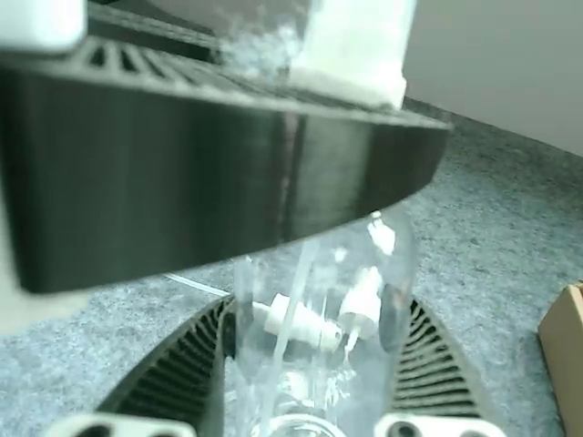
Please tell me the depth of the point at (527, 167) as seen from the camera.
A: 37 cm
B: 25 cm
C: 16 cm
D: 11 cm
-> A
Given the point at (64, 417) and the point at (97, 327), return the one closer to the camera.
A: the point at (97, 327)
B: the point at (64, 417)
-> B
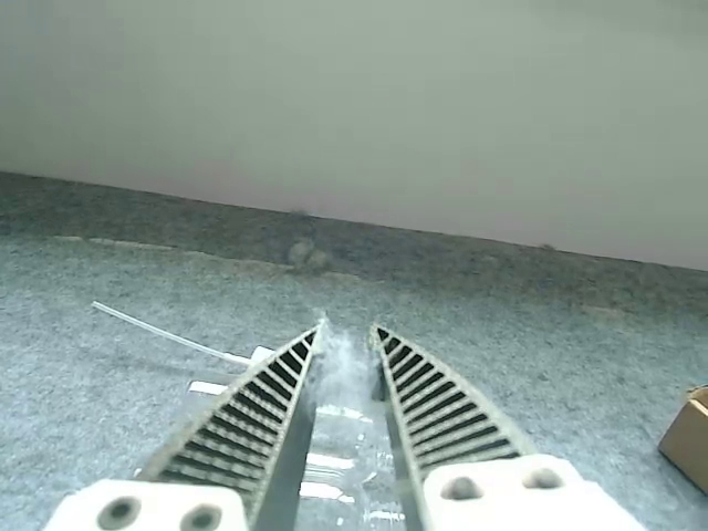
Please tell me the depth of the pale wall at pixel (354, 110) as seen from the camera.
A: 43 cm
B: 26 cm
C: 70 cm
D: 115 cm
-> A
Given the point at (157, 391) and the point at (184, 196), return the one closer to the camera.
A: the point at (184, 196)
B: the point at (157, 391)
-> B
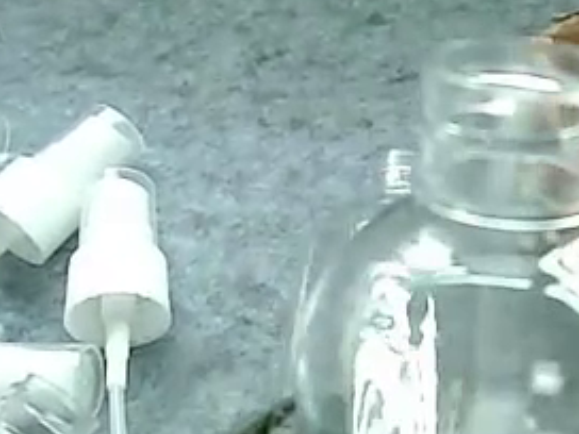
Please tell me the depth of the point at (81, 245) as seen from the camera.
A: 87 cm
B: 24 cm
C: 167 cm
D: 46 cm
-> B
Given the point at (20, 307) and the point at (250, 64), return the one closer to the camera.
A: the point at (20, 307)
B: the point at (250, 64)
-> A
